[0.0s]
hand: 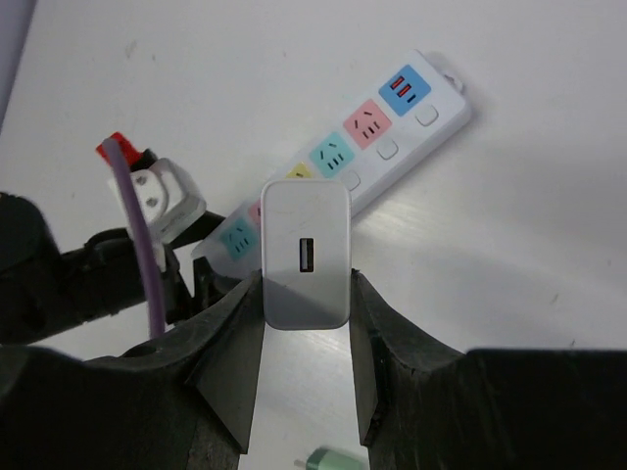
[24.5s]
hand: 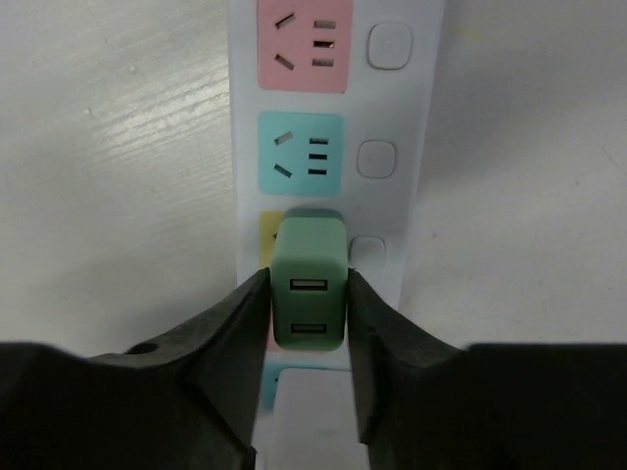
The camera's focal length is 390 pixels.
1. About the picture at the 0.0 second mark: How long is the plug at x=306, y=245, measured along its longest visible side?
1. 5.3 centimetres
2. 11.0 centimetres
1.
